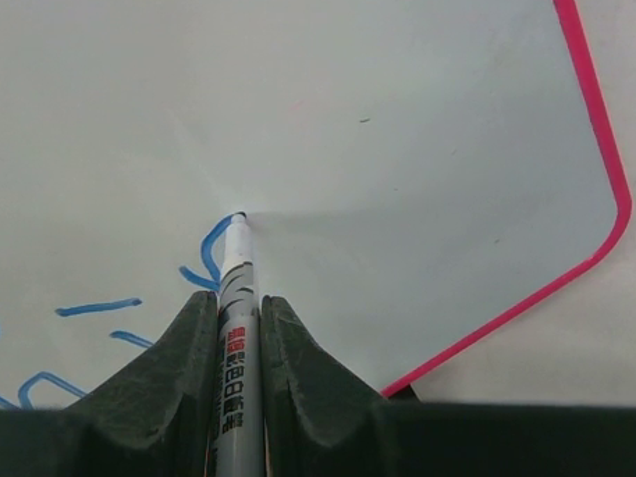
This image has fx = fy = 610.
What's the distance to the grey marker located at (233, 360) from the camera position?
around 4.4 inches

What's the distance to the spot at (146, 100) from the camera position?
around 6.4 inches

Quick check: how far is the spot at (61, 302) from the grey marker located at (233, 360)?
around 3.9 inches

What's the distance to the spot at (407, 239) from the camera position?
around 9.1 inches

